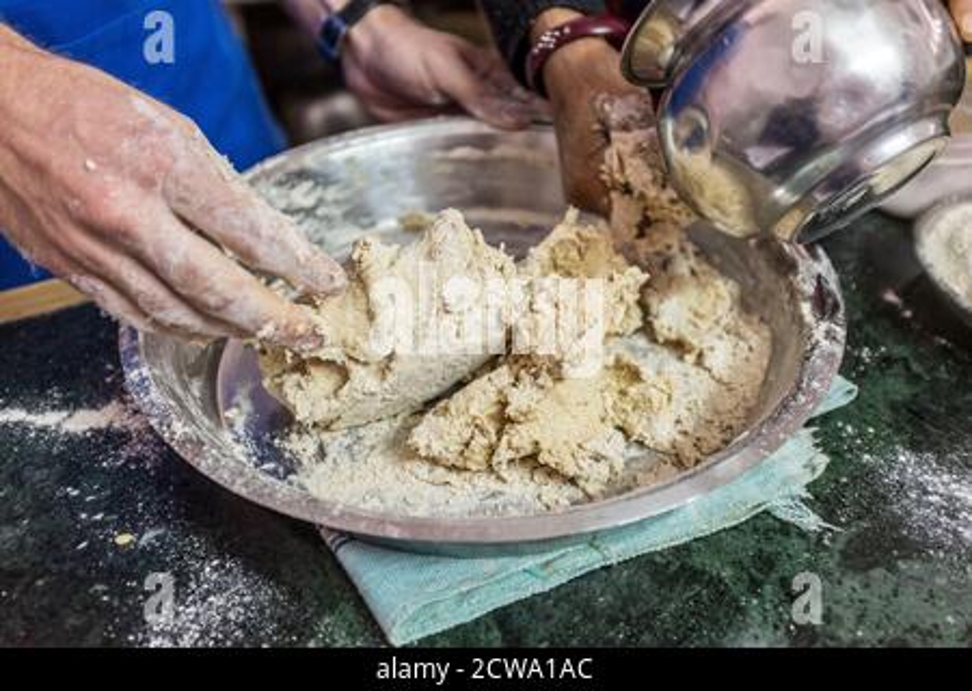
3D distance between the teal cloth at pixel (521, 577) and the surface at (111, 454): 23.8 cm
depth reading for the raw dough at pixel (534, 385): 77.1 cm
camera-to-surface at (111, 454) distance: 80.9 cm
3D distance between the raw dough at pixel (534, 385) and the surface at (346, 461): 10.7 cm
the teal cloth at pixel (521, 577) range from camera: 72.0 cm
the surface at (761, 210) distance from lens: 71.8 cm
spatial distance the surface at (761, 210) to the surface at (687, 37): 8.8 cm
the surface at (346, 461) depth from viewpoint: 79.2 cm
